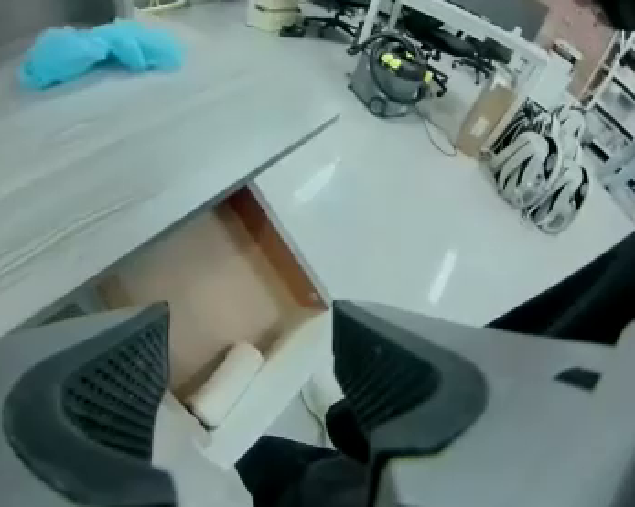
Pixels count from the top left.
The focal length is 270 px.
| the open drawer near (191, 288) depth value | 29 cm |
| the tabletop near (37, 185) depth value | 12 cm |
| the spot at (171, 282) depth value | 28 cm |
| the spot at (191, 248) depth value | 30 cm |
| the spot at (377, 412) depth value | 9 cm |
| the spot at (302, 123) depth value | 22 cm |
